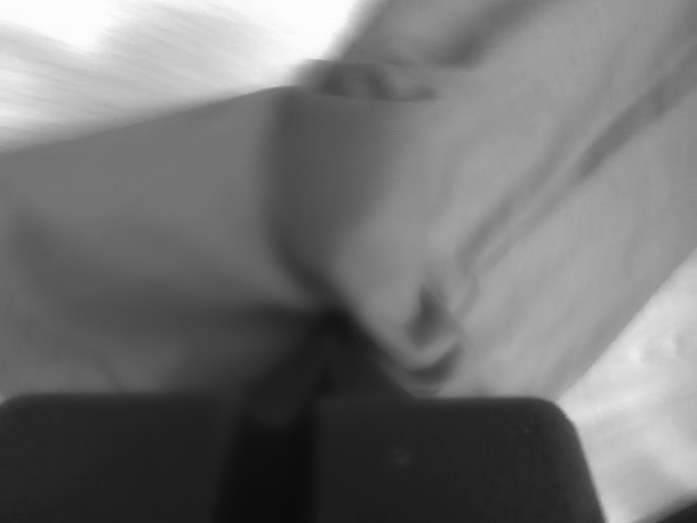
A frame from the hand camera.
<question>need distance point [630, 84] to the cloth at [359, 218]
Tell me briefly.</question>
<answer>13.7cm or so.</answer>
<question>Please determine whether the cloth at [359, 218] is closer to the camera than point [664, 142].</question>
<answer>Yes</answer>
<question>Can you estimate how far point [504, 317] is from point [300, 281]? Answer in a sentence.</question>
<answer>I get 10.2cm.</answer>
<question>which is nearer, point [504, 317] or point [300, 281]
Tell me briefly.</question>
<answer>Point [300, 281], I think.</answer>
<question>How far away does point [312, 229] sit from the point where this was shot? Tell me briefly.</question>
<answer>Maybe 13.3cm.</answer>
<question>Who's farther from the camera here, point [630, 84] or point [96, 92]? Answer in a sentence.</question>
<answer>It's point [630, 84].</answer>
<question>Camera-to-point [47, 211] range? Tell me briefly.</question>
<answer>10.7cm or so.</answer>
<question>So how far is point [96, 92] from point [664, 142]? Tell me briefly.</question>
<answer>About 23.1cm, straight-line.</answer>
